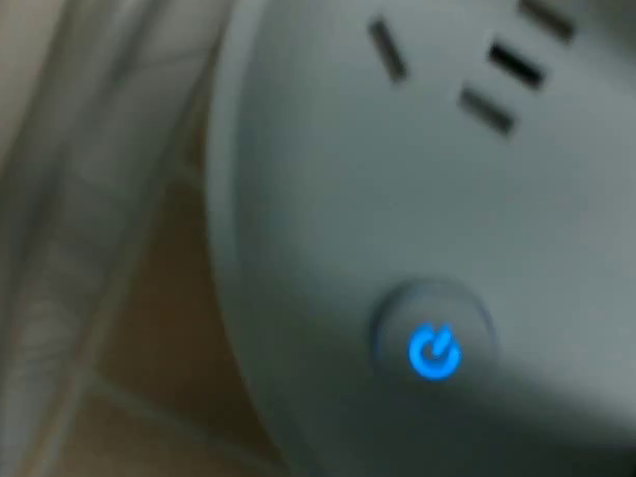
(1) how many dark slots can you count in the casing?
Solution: There are four dark slots visible in the casing.
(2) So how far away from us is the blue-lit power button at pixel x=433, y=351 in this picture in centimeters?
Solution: ~12.1 centimeters
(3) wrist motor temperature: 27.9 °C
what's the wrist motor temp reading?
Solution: 27.9 °C
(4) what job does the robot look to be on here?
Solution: It looks like it's operating or checking the power button on a device, though the press itself isn't visible.
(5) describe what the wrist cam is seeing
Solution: A blurry close-up of a rounded grey device with dark slots and a glowing blue power button, with brown tiles and some pale, wrinkled material to the left.
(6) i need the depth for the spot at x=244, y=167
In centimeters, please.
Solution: ~12.7 centimeters
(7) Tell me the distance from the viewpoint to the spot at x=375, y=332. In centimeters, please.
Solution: ~12.3 centimeters
